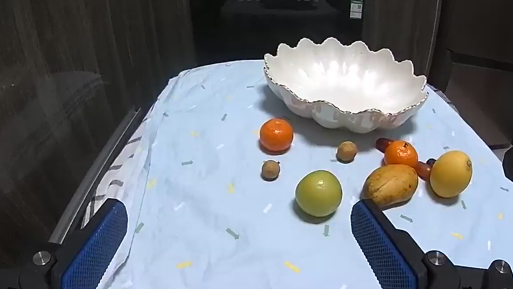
Prompt: Suppose a haze effect is added that grows stronger toward the top of the picture; which of the green apple or the tangerine at pixel <275, 132> looks hazier?
Response: the tangerine

Prompt: Scanning sideways across the image, starting from which edge, left or right, would the white scalloped bowl at pixel <356, 88> turn up sooner?
Response: right

